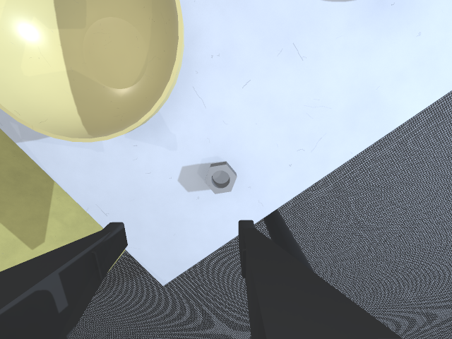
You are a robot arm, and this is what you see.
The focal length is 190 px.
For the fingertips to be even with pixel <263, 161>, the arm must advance 5 inches.
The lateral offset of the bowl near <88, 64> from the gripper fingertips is 4 inches to the left.
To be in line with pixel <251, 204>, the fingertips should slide 2 inches to the right.
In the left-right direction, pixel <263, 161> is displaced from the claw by 3 inches to the right.
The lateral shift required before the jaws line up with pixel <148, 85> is 2 inches to the left.
